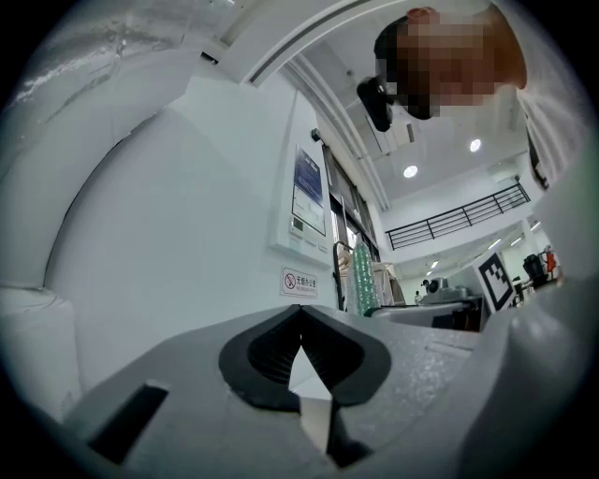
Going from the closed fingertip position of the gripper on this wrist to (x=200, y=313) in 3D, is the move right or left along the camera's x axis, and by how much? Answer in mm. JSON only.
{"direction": "left", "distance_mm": 265}

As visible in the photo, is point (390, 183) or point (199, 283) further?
point (390, 183)

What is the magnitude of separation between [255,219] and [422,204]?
6848mm

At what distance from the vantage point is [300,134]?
3.741 feet

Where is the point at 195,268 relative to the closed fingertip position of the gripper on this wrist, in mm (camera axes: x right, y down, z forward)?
(-288, 32, 215)

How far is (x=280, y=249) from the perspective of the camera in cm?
56.9

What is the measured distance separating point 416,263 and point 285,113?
262.10 inches

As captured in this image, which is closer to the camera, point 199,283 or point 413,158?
point 199,283

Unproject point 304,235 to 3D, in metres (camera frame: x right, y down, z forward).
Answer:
(0.025, -0.005, 0.684)

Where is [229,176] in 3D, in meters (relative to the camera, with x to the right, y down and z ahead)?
(-0.267, -0.231, 0.487)

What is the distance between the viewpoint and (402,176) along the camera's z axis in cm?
468.2

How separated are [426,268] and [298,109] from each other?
24.230 ft

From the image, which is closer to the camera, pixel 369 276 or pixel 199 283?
pixel 369 276

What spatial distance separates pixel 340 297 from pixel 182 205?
0.842 meters

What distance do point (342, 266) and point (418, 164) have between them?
237.29 inches

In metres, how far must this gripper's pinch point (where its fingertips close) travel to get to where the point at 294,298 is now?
0.504

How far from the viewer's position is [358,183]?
445.6 cm

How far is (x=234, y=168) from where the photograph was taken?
512 mm

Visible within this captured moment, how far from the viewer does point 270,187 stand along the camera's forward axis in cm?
65.7

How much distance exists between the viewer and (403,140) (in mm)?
3378

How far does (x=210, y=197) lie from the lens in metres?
0.407

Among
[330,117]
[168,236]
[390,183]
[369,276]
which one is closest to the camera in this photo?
[369,276]

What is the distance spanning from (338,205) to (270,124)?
166.3 centimetres

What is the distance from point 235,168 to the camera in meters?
0.516

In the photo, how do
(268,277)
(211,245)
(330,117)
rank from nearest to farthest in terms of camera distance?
(211,245), (268,277), (330,117)

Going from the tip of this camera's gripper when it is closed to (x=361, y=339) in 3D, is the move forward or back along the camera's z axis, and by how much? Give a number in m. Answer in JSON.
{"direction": "back", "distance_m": 0.053}

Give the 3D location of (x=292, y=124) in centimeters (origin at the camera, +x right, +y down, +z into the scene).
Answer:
(-6.3, -100.2, 107.6)
